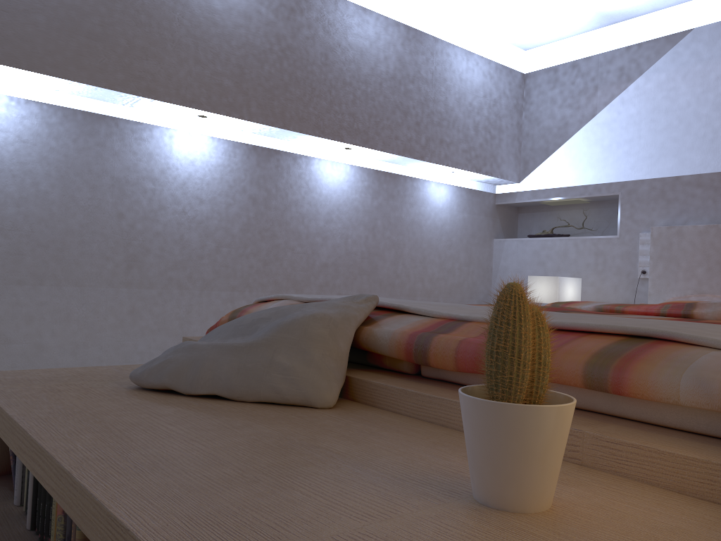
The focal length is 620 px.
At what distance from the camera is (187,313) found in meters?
3.28

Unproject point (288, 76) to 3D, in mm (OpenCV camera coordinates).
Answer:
(-392, -1055, 3394)

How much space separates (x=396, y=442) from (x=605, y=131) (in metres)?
3.76

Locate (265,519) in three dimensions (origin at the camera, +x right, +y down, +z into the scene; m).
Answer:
(-0.10, 0.27, 0.68)

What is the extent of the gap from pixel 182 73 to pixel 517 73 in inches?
106

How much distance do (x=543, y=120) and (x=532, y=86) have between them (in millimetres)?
298

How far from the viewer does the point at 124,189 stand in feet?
10.1

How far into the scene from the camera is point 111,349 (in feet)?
9.96

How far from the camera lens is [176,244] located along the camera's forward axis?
324 centimetres

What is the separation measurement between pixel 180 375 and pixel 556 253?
3.60 meters

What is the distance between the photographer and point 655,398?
96cm

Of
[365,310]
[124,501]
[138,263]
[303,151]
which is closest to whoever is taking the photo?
[124,501]

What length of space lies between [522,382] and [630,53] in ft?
13.2

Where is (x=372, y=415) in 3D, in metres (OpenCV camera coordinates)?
(0.02, 0.29, 1.23)

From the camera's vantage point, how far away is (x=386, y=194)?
13.7 ft

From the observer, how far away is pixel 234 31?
10.5ft

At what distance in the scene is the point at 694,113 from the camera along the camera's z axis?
3.77 meters

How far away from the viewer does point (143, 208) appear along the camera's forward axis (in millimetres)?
3124

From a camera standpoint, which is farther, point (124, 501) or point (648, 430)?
point (648, 430)

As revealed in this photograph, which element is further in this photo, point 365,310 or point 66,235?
point 66,235

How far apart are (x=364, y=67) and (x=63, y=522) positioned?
317cm

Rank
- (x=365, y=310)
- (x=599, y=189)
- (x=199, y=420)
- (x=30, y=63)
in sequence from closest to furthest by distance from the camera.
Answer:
(x=199, y=420) → (x=365, y=310) → (x=30, y=63) → (x=599, y=189)

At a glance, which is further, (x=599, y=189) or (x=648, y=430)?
(x=599, y=189)
